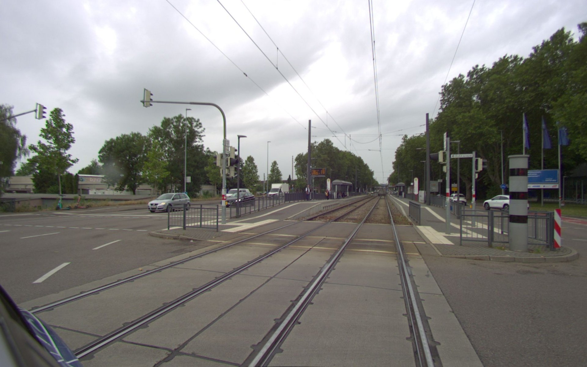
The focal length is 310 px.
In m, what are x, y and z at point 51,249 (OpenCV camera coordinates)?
(-6.31, 1.72, 8.10)

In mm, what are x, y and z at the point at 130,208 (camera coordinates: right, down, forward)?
(-14555, 2305, 27985)

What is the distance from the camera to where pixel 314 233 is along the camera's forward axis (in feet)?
37.6

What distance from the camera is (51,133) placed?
25.9 metres

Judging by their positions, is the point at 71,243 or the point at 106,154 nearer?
the point at 71,243

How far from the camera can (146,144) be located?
205 ft

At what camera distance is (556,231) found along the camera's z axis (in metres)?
7.99

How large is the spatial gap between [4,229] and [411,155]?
216ft

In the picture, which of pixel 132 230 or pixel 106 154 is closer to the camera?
pixel 132 230

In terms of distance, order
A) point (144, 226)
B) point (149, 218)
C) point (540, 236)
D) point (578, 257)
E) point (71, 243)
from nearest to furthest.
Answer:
point (578, 257)
point (540, 236)
point (71, 243)
point (144, 226)
point (149, 218)

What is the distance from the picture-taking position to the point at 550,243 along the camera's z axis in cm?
811

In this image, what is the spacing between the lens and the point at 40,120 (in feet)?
58.6

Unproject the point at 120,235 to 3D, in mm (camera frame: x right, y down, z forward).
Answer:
(-5998, 1837, 10867)

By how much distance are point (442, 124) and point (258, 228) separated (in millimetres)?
46536

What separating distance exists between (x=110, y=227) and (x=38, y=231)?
2471 mm

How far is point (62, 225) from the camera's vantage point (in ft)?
47.7

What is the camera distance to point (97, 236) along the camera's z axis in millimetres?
10473

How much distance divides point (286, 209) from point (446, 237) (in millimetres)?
12369

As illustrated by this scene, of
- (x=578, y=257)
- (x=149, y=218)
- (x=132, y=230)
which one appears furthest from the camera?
(x=149, y=218)

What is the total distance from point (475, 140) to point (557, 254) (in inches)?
1601

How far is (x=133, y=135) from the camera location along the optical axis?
6444 cm

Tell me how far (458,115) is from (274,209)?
36.2m

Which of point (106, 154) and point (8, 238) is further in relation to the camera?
point (106, 154)
